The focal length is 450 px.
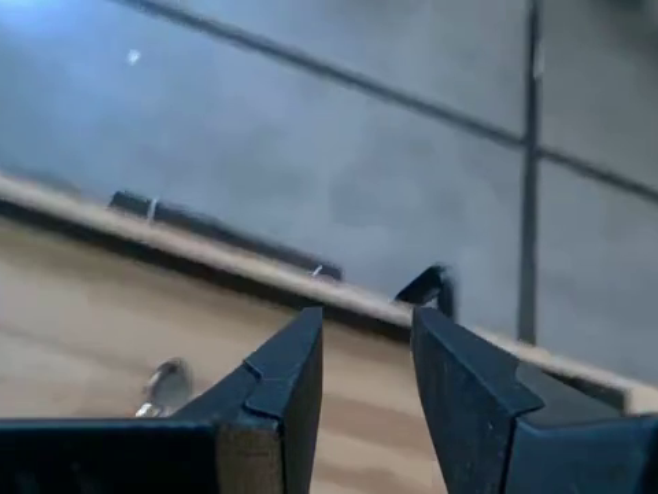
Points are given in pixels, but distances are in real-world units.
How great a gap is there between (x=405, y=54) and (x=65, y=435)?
220.4cm

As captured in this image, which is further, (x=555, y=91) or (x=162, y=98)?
(x=555, y=91)

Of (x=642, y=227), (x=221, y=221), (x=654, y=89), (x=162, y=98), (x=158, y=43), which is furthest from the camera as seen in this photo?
(x=654, y=89)

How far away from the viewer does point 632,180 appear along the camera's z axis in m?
2.03

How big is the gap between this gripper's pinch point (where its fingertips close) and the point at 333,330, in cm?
34.7

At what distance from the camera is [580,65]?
2.33 m

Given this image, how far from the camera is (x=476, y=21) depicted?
2.27m

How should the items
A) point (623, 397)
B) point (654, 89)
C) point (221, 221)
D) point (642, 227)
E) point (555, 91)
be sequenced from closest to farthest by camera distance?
point (623, 397)
point (221, 221)
point (642, 227)
point (555, 91)
point (654, 89)

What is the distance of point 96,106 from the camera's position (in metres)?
1.51

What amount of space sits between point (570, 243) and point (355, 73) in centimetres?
112.0

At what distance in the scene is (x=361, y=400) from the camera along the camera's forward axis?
1.399 feet

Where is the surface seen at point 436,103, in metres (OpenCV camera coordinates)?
(0.464, -0.618, 1.919)

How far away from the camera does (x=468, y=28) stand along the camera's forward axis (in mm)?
2227

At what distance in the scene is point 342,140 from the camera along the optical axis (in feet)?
5.58

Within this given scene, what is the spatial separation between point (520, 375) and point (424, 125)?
188.1 centimetres

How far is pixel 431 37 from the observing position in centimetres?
211.5

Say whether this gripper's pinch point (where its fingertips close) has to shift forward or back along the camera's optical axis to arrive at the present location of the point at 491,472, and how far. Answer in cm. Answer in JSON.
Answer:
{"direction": "back", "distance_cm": 4.2}

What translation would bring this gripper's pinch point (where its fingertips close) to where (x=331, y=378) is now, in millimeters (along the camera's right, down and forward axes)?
(-9, 107, 320)

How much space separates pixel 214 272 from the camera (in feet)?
1.44

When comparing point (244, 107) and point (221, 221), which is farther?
point (244, 107)

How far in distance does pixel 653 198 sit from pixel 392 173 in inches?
50.71

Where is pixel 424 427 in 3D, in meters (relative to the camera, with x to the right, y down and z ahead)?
(0.092, 0.175, 0.430)

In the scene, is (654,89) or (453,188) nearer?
(453,188)

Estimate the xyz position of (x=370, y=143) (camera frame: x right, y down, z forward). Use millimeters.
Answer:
(162, -401, 1727)

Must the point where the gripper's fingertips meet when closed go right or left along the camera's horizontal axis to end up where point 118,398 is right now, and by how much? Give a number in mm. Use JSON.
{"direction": "left", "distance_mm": 190}

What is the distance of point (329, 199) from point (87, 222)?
117.6cm

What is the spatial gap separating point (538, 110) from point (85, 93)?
1901 mm
